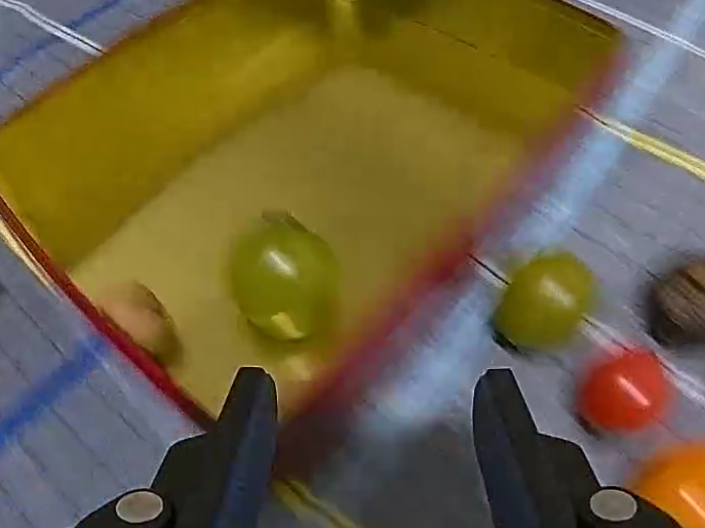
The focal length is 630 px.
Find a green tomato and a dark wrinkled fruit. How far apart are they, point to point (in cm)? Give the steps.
Green tomato: at (282, 270), depth ≈ 19.9 cm
Dark wrinkled fruit: at (693, 302), depth ≈ 20.1 cm
Difference across the image ≈ 14.2 cm
Depth difference = 20.1 - 19.9 = 0.2 cm
Total distance = sqrt(difference across the image^2 + depth difference^2) = sqrt(14.2^2 + 0.2^2) = 14.2 cm
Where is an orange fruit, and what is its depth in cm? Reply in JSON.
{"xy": [693, 483], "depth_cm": 15.1}
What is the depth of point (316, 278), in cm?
20.0
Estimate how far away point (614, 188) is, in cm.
26.3
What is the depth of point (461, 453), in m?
0.19
